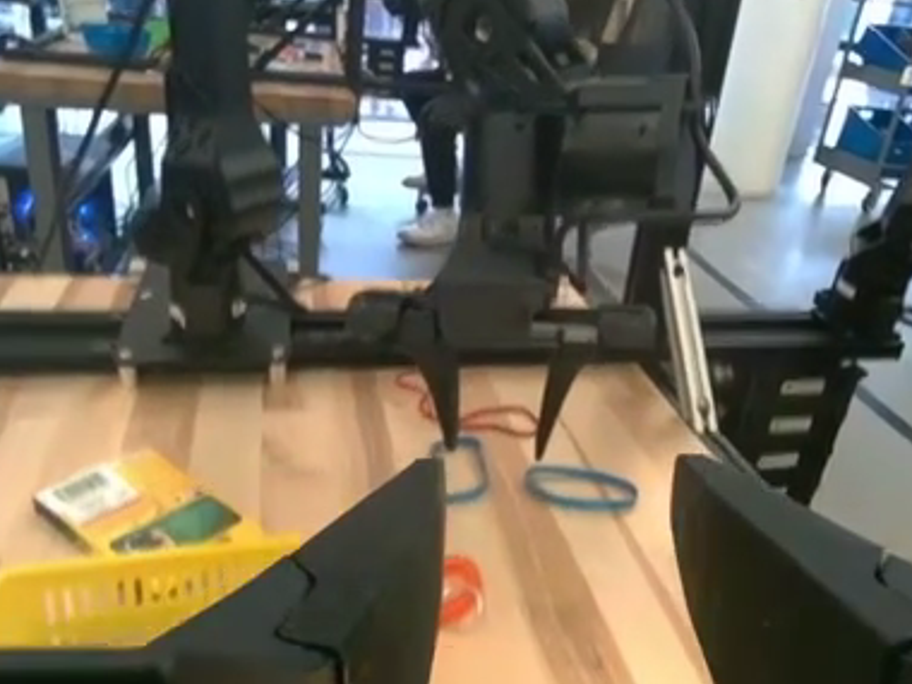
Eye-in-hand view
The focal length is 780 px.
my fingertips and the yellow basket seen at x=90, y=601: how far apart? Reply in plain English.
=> The yellow basket seen at x=90, y=601 sits 12.1 inches from the gripper's fingertips.
